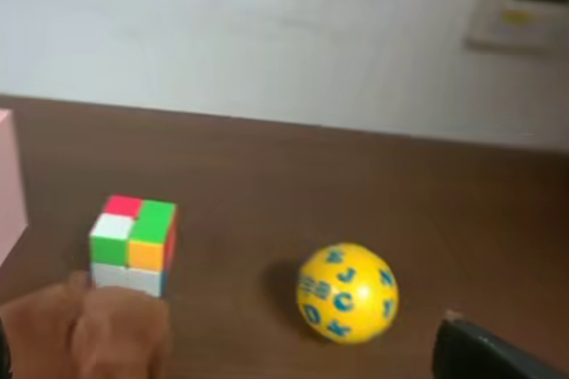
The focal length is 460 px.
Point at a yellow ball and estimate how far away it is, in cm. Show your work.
Position in the image: (348, 297)
Edges: (297, 293), (397, 293)
Apparent span = 397 - 297 = 100 px
Real span ≈ 6.2 cm
Depth = focal length · real span / apparent span = 460 · 6.2 / 100 = 28.5 cm
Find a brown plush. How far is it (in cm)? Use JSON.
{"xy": [85, 333], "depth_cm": 21.1}
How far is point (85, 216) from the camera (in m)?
0.399
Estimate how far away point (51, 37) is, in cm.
57.3
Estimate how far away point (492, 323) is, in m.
0.345
